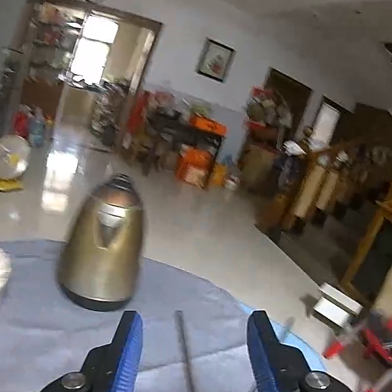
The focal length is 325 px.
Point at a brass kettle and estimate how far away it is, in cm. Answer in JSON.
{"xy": [103, 255], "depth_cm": 53.1}
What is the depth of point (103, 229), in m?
0.514
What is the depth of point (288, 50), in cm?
441.1
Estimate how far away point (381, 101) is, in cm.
463.2
